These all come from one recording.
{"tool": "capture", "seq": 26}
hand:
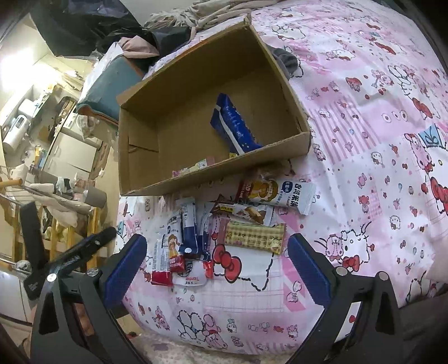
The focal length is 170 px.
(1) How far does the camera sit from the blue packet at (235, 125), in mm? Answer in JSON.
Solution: {"result_mm": 218}
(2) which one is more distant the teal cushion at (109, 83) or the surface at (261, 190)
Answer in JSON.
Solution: {"result": "teal cushion at (109, 83)"}
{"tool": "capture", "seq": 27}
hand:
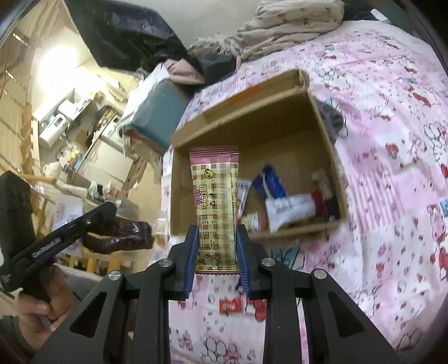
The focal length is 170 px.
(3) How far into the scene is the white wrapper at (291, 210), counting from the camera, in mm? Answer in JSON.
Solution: {"result_mm": 227}
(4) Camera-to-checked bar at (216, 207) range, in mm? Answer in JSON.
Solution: {"result_mm": 119}
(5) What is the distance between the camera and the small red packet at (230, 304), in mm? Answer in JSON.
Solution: {"result_mm": 250}
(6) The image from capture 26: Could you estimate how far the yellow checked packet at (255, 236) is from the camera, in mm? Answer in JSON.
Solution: {"result_mm": 204}
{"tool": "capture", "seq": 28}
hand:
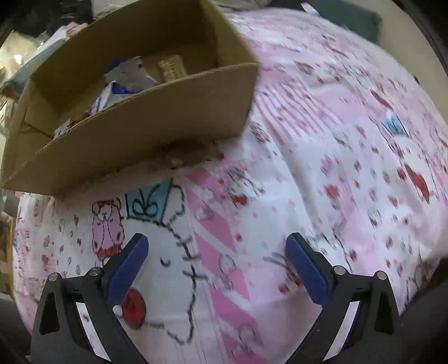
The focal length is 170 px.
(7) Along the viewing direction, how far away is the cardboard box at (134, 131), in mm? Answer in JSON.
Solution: {"result_mm": 106}
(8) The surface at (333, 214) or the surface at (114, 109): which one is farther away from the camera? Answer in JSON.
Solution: {"result": "surface at (333, 214)"}
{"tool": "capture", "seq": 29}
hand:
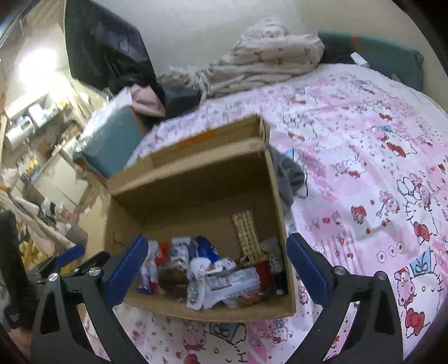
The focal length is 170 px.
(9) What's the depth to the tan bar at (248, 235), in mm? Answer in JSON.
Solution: {"result_mm": 245}
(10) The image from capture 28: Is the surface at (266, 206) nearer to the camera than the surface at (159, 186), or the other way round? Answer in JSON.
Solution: {"result": "surface at (266, 206)"}
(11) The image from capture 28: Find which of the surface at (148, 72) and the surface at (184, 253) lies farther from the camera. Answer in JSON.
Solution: {"result": "surface at (148, 72)"}
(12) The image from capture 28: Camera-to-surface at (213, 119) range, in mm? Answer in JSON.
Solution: {"result_mm": 123}
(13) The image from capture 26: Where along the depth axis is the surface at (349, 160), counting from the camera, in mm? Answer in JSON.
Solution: {"result_mm": 170}
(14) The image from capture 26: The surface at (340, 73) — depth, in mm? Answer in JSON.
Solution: {"result_mm": 193}
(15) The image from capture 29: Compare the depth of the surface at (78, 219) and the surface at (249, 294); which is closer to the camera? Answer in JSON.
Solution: {"result": "surface at (249, 294)"}
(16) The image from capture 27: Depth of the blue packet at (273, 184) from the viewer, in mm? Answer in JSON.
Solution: {"result_mm": 250}
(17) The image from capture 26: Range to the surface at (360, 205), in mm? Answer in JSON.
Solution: {"result_mm": 150}
